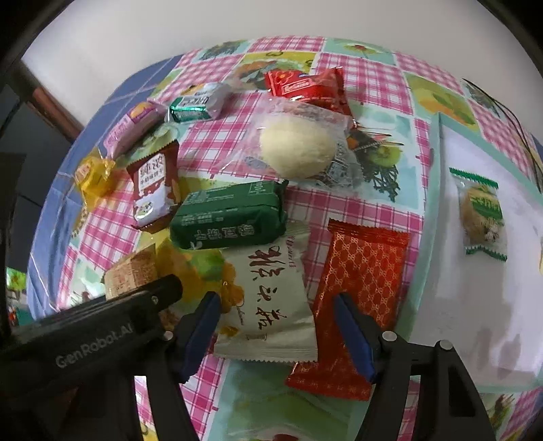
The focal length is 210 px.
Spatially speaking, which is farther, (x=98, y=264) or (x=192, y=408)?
(x=98, y=264)

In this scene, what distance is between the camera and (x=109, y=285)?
11.4cm

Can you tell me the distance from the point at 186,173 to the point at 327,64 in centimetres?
23.5

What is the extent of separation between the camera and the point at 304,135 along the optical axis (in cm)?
12.5

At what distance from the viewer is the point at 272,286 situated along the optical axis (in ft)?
0.40

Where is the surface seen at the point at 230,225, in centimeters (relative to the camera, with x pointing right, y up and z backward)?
(-2.6, 0.8, -12.0)

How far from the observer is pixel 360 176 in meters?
0.15

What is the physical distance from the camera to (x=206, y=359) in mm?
130

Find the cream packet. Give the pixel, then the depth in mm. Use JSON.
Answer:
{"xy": [268, 299], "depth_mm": 121}

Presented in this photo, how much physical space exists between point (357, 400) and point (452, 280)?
0.12m

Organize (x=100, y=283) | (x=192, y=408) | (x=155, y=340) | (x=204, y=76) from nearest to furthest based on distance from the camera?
(x=155, y=340), (x=192, y=408), (x=100, y=283), (x=204, y=76)

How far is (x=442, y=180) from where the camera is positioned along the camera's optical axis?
0.457ft

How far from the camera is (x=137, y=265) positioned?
0.406 feet

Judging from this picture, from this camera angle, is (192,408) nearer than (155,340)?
No

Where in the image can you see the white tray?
(475, 326)

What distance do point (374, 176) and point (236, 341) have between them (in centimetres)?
16.2

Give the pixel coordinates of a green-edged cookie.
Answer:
(482,214)

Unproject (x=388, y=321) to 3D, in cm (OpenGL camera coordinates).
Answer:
(7.3, -5.3, -11.3)

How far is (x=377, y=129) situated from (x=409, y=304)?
0.16 meters

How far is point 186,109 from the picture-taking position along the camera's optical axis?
184 mm
